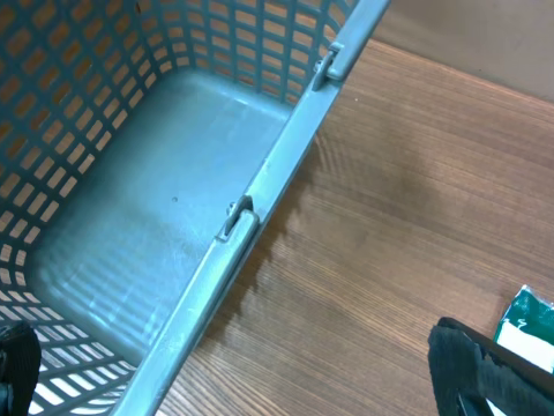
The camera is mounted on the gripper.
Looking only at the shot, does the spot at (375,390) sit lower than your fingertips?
Yes.
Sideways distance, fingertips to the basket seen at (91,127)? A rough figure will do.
About 17 cm to the left.
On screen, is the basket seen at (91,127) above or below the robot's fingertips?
The basket seen at (91,127) appears above the robot's fingertips in the 2D image.
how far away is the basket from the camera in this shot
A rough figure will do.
45 cm, roughly.
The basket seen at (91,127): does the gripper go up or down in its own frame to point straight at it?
The gripper should go down.
